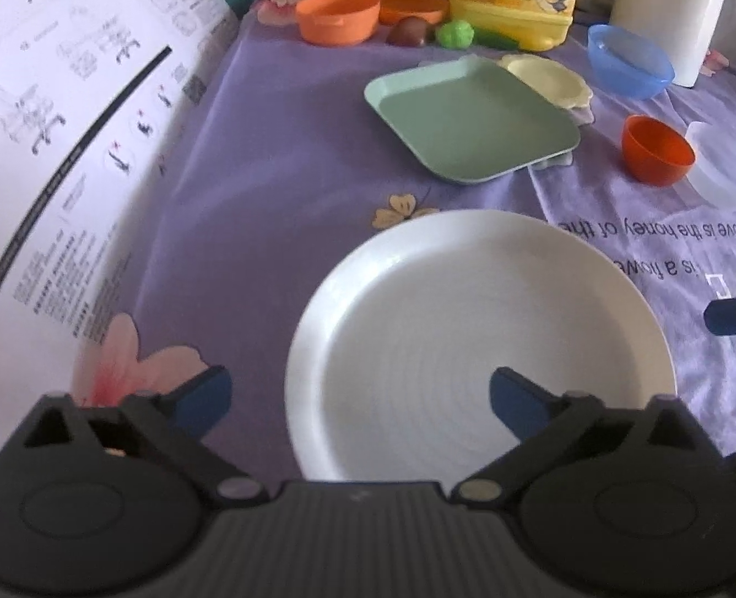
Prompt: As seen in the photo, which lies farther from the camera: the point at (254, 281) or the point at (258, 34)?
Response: point at (258, 34)

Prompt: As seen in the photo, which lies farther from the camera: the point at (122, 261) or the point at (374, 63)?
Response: point at (374, 63)

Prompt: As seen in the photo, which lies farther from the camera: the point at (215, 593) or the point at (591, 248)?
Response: point at (591, 248)

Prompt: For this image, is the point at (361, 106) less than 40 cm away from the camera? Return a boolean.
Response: true

